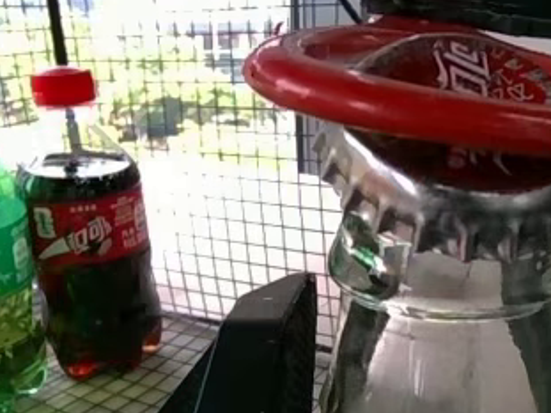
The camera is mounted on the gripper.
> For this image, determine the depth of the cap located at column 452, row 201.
approx. 6.8 cm
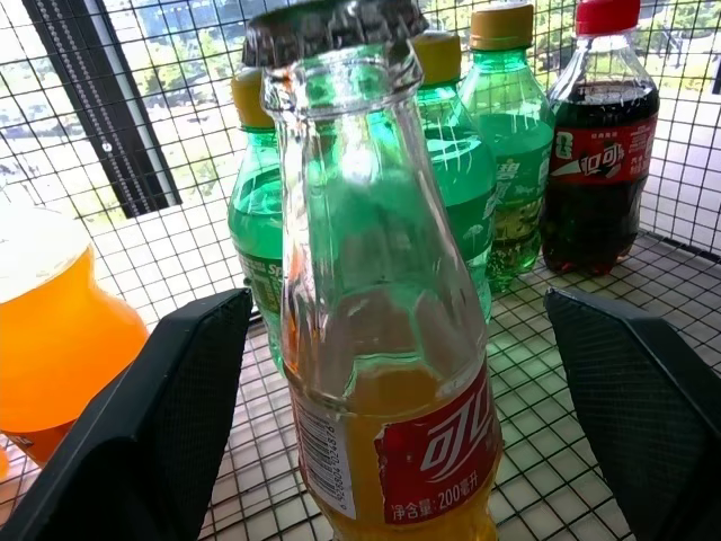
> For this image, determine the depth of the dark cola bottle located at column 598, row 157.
approx. 24.4 cm
